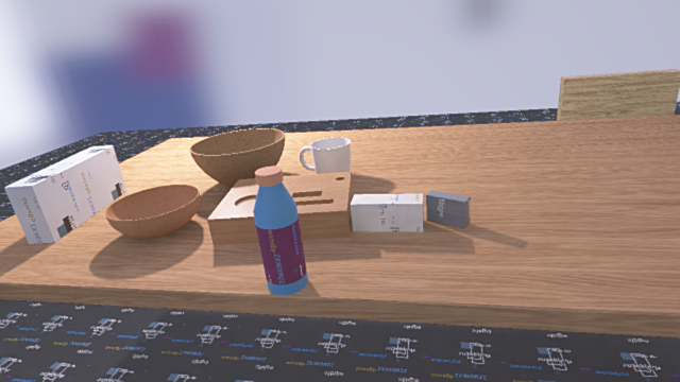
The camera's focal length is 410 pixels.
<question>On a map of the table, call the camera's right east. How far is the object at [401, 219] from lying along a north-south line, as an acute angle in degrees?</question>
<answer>76</answer>
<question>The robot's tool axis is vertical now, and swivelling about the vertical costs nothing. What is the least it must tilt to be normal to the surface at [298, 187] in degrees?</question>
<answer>1</answer>
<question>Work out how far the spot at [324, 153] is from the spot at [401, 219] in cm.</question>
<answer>25</answer>
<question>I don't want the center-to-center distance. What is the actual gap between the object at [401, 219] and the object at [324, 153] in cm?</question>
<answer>17</answer>
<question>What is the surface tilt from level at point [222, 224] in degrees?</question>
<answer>88</answer>
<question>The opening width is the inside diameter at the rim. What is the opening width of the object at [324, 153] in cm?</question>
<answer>8</answer>
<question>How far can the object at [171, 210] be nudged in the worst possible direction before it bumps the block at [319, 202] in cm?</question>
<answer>4</answer>
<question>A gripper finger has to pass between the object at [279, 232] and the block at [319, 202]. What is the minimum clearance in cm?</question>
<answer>8</answer>
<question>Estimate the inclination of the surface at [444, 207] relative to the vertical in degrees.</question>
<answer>0</answer>
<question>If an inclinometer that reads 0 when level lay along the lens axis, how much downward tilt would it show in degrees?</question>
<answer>22</answer>
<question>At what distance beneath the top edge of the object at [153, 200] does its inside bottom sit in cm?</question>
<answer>5</answer>
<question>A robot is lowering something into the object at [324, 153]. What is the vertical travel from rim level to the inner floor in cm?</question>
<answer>7</answer>
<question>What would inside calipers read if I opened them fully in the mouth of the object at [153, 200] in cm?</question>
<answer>14</answer>
